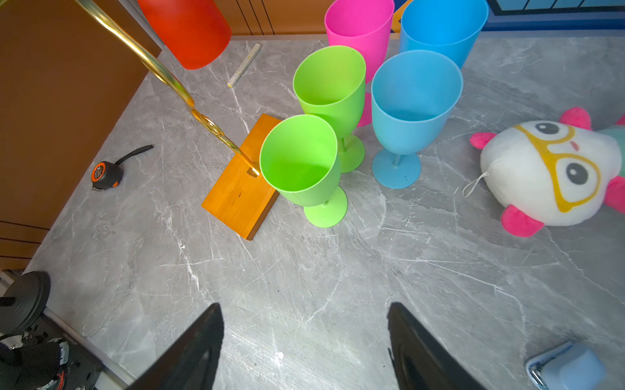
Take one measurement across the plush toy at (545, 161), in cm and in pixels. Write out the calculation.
Physical span ≈ 11.8 cm
Edges: (535, 121), (561, 225)
Span in the image = sqrt((561 - 535)^2 + (225 - 121)^2) = 107 px
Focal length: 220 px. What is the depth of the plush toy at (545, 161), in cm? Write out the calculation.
Depth = focal length * physical span / span in the image = 220 * 11.8 / 107 = 24.3 cm
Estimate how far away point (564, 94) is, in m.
0.334
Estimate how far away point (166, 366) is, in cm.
6.3
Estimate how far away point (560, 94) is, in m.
0.335
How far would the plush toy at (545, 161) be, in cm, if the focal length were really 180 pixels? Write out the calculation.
Depth = focal length * physical span / span in the image = 180 * 11.8 / 107 = 19.9 cm
